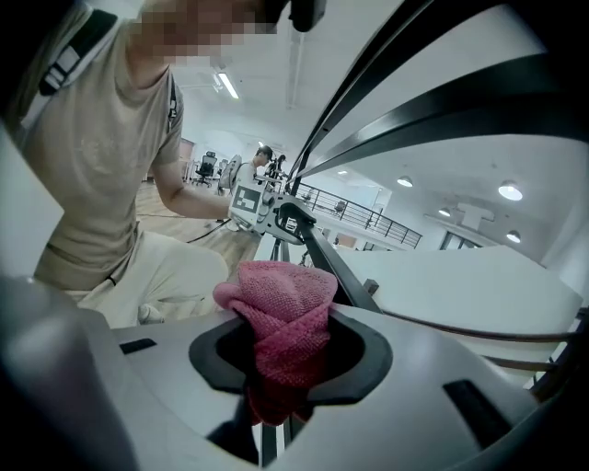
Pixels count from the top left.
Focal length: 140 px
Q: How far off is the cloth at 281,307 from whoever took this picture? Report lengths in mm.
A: 77 mm
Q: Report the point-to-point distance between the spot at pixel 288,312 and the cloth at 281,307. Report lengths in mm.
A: 5 mm
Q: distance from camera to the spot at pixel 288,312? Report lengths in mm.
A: 76 mm
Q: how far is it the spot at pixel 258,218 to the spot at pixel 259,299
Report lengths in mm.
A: 226 mm
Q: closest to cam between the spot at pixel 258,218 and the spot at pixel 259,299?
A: the spot at pixel 259,299
